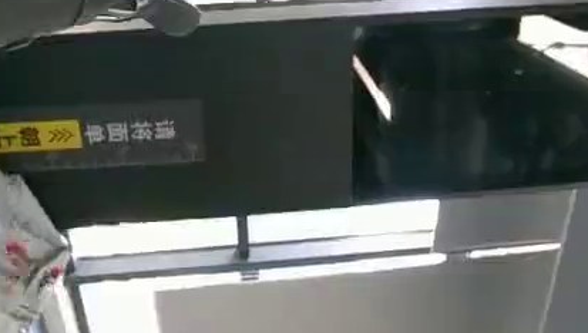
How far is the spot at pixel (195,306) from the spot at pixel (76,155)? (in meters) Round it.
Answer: 2.20
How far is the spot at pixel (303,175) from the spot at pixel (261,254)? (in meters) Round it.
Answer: 2.15
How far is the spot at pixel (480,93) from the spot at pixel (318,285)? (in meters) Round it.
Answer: 2.24
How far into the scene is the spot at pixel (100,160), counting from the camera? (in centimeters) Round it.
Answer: 40
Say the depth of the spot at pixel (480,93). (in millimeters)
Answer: 419
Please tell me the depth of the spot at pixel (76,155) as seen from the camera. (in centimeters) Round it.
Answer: 40
